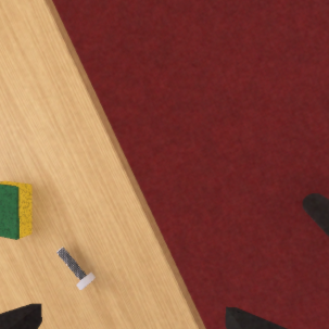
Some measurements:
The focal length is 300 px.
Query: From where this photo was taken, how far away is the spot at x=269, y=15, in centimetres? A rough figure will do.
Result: approx. 126 cm
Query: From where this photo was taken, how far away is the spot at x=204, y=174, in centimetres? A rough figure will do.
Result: approx. 135 cm
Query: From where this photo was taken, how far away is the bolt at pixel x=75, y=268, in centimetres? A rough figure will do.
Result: approx. 45 cm
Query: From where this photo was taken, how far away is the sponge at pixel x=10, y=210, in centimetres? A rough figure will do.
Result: approx. 46 cm
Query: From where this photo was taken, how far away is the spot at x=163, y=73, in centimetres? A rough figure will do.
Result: approx. 138 cm
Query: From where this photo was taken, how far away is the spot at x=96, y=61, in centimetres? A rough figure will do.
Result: approx. 146 cm
